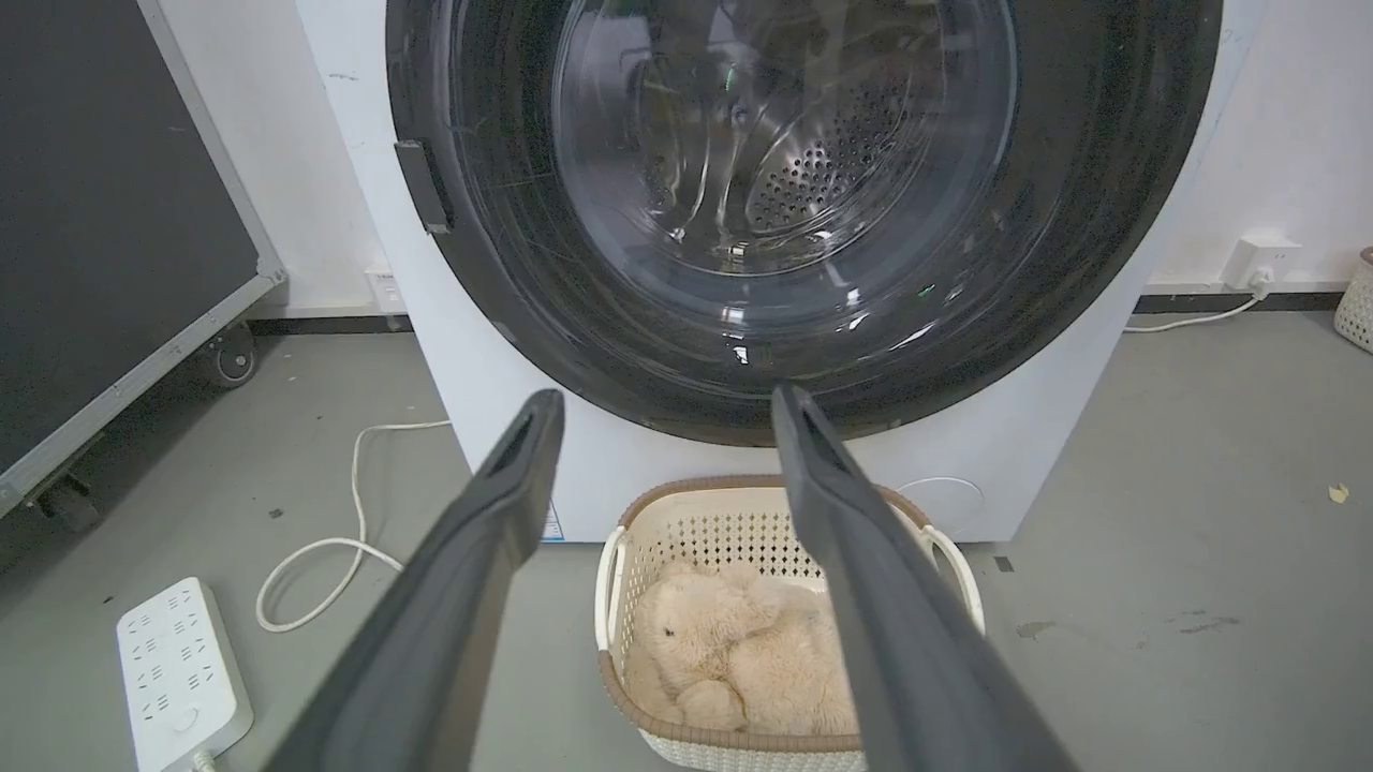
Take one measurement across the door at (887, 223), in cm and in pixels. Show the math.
Actual size ~ 48.0 cm
Edge pixels: (424, 223), (1151, 223)
Size in pixels = 1151 - 424 = 727 px
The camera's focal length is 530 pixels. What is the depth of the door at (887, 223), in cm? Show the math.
Distance from the camera = focal length * actual size / size in pixels = 530 * 48.0 / 727 = 35.0 cm
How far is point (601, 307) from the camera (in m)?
0.41
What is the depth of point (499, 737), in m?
0.50
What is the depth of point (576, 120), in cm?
37.3
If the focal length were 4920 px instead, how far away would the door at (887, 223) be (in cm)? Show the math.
Distance from the camera = focal length * actual size / size in pixels = 4920 * 48.0 / 727 = 324.8 cm
